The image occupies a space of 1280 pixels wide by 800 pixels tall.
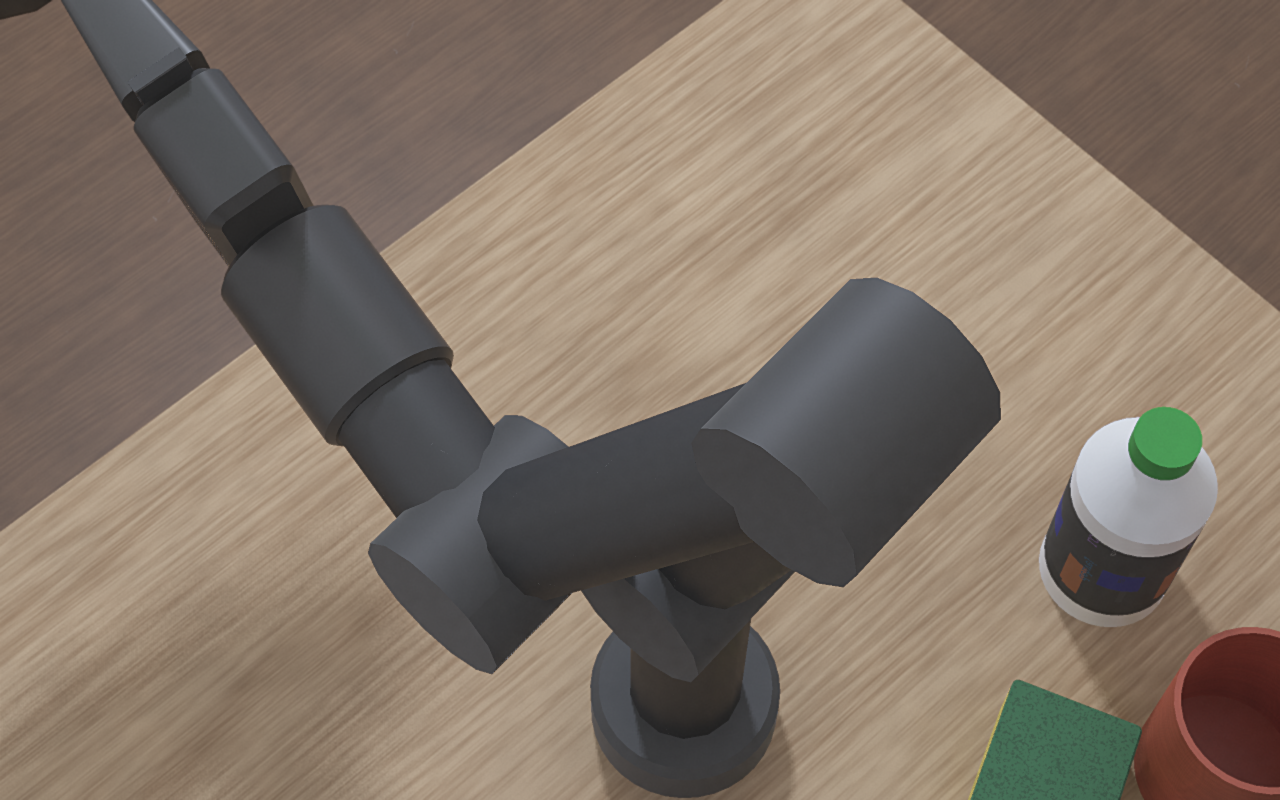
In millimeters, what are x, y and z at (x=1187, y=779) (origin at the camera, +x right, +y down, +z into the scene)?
(243, 169, 949)

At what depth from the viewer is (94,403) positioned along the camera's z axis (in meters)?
1.903

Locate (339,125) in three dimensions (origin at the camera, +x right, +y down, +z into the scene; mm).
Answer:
(-288, -263, 2046)

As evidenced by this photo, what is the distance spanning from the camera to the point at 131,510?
1073mm

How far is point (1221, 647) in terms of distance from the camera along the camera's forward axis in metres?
0.967

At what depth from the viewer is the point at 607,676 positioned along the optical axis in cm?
99.6

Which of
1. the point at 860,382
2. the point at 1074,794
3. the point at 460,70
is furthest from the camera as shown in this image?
the point at 460,70

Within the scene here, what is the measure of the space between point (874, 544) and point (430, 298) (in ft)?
1.699

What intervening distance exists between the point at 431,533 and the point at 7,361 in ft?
4.079

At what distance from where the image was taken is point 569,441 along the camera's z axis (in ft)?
3.585

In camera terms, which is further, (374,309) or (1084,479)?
(1084,479)

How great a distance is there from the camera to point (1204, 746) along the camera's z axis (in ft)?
3.328

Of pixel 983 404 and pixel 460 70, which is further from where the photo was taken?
pixel 460 70

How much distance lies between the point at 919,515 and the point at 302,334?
384 millimetres

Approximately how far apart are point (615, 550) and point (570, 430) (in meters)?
0.359

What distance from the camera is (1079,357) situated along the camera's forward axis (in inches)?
44.02

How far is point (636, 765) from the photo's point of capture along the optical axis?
0.980 m
